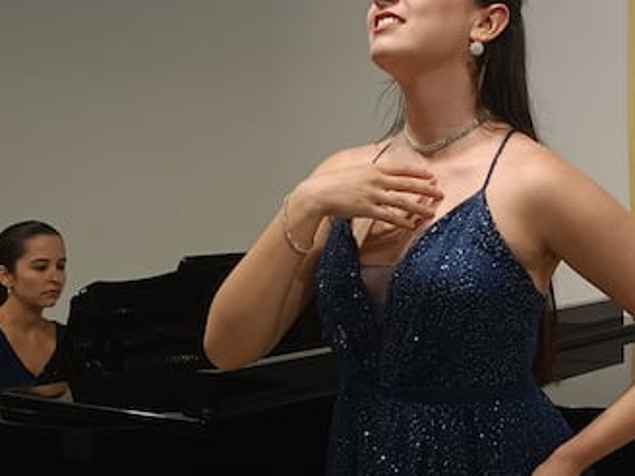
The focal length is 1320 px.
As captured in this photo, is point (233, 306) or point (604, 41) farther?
point (604, 41)

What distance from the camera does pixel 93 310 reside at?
2387 mm

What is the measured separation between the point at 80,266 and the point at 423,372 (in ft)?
13.7

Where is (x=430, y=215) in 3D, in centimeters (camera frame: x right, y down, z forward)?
(13, -3, 153)

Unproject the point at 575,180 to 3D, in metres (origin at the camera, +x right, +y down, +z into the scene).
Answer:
(0.30, -0.07, 1.51)

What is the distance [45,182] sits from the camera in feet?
18.1

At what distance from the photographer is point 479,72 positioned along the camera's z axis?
5.33 feet

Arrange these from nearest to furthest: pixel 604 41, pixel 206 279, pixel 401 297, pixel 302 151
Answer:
pixel 401 297
pixel 206 279
pixel 604 41
pixel 302 151

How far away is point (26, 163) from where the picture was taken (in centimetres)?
550

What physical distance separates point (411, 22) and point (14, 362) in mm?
1887

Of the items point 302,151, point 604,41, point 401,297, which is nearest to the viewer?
point 401,297

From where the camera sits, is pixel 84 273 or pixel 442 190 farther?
pixel 84 273

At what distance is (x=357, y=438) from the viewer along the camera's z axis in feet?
5.30

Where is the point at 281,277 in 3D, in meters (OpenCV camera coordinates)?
(-0.04, 0.05, 1.62)

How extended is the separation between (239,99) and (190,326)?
119 inches

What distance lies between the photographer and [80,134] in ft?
18.2

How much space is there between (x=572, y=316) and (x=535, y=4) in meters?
1.38

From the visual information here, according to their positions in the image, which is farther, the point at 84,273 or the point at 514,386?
the point at 84,273

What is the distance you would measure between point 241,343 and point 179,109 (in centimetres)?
401

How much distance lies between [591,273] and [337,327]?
0.31m

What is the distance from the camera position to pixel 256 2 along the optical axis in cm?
531

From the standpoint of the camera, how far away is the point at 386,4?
5.18ft

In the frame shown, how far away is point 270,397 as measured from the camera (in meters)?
2.11
